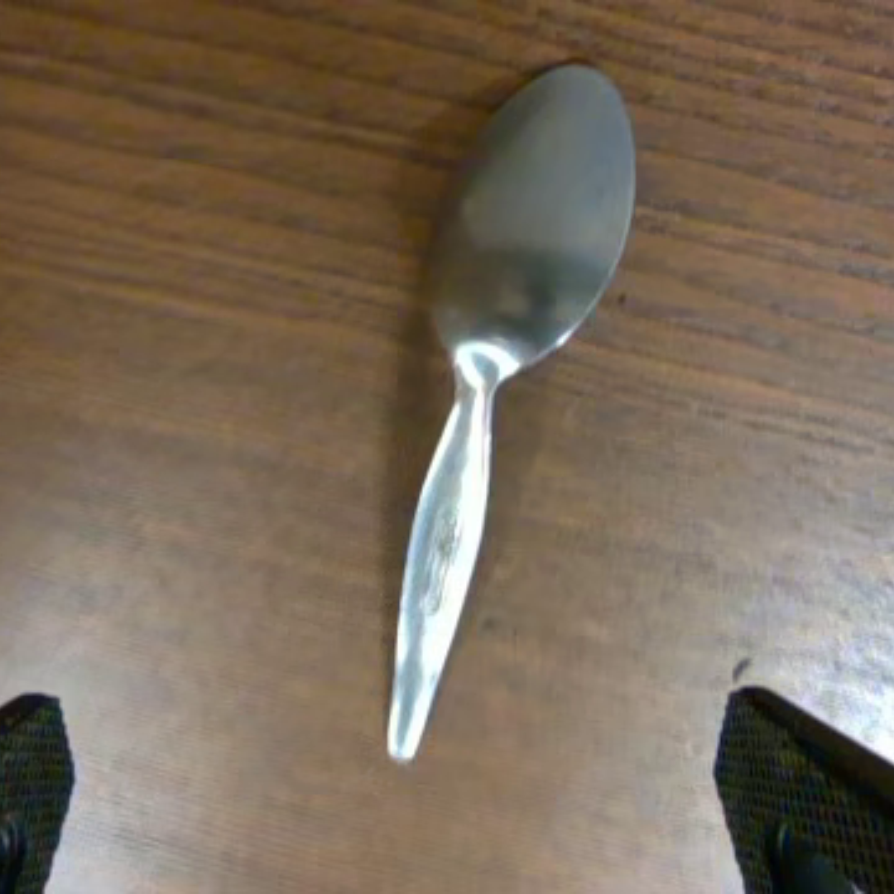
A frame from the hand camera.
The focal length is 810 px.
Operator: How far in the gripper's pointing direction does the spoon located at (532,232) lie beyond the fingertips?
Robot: Around 0.05 m forward.
